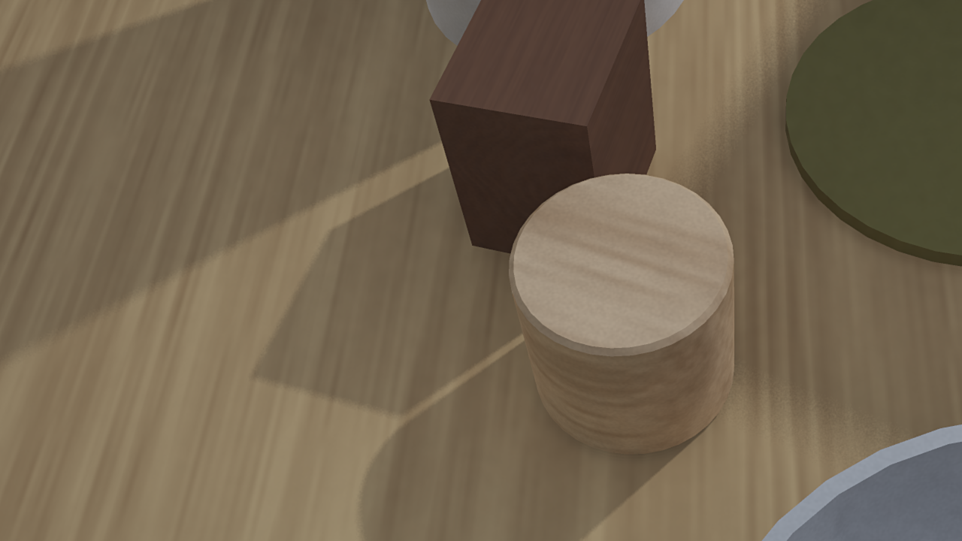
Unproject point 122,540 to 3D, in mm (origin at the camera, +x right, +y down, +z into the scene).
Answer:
(-77, 58, 261)

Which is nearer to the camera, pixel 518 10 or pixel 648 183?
pixel 648 183

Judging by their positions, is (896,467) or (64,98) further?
(64,98)

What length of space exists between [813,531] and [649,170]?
0.389 feet

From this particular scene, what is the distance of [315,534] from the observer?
0.25 meters

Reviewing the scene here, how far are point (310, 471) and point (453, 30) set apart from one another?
0.423 feet

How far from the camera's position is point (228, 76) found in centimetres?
34.0

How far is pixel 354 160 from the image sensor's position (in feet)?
1.03

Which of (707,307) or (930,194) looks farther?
(930,194)

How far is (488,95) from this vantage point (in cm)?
24.8

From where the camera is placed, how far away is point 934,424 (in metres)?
0.24

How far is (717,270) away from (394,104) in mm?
126

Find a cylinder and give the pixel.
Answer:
(627, 311)

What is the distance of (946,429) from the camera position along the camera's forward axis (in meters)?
0.20

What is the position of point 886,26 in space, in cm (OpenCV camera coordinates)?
(10.1, -6.1, 30.4)

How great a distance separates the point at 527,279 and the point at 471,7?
106 mm

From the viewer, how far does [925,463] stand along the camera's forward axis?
0.20 meters

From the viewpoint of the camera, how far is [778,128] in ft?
0.97
